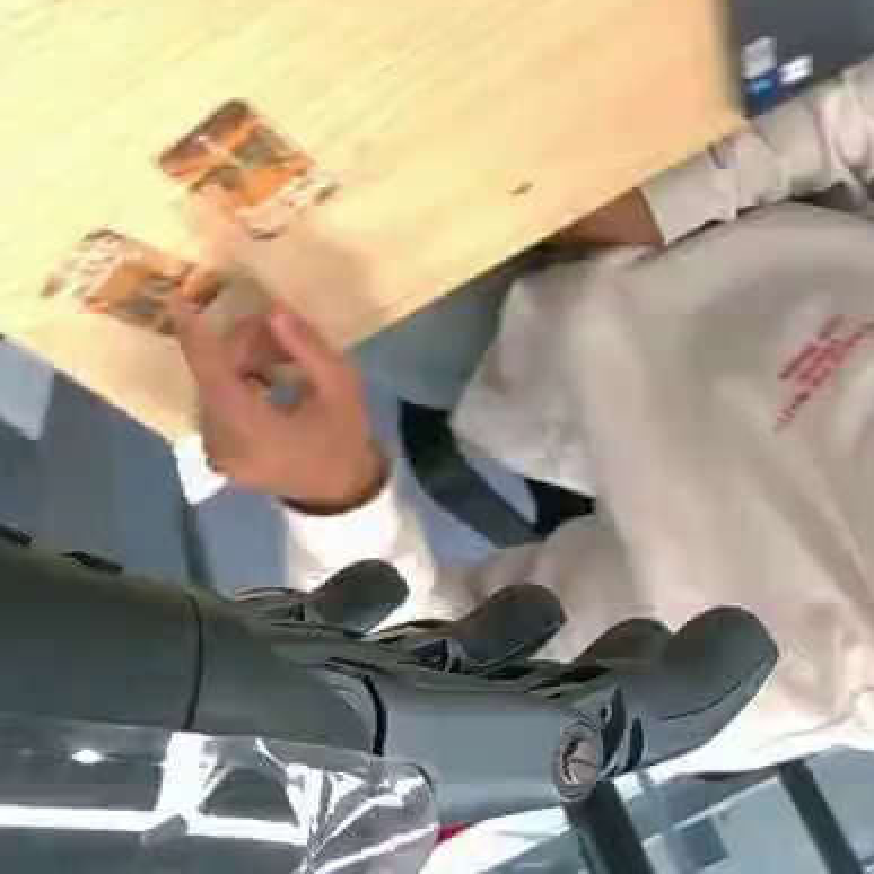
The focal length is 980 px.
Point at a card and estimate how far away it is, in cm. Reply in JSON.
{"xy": [249, 177], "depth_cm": 50.1}
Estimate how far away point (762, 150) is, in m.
0.696
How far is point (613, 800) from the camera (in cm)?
306.9
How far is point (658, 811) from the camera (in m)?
3.165
